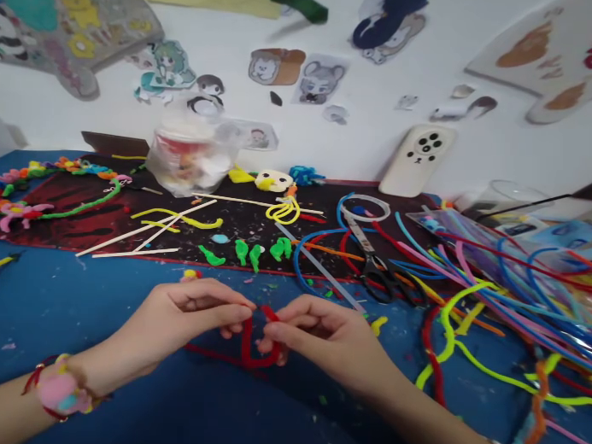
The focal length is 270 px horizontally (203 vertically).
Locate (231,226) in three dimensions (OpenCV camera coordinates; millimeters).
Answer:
(-100, 8, 401)

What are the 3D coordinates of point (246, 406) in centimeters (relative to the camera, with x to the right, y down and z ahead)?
(-4.4, 21.6, 23.1)

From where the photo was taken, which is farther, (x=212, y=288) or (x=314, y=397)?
(x=314, y=397)

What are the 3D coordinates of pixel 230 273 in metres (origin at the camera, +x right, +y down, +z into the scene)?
(-0.085, 0.088, 0.336)

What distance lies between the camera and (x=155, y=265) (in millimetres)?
307

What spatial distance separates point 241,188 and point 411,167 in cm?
32.2

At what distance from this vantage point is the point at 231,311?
0.654 feet

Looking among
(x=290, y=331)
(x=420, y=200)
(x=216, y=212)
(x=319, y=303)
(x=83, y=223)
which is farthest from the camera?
(x=420, y=200)

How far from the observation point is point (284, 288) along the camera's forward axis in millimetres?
345

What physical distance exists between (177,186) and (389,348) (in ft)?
1.305

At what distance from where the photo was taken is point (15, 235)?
0.886 ft

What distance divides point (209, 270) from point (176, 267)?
4.2 centimetres

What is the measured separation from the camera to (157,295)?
0.194 meters

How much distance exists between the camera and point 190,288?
0.669 ft

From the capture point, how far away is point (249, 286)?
33.1 cm

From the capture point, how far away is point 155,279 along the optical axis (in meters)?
0.293

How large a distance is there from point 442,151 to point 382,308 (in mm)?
406

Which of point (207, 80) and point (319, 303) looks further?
point (207, 80)

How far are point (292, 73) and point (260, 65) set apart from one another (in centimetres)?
5.2

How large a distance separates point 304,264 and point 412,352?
0.166 metres

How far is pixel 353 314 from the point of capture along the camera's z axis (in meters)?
0.233

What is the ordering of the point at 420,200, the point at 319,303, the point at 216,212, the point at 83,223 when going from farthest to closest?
the point at 420,200 > the point at 216,212 > the point at 83,223 > the point at 319,303
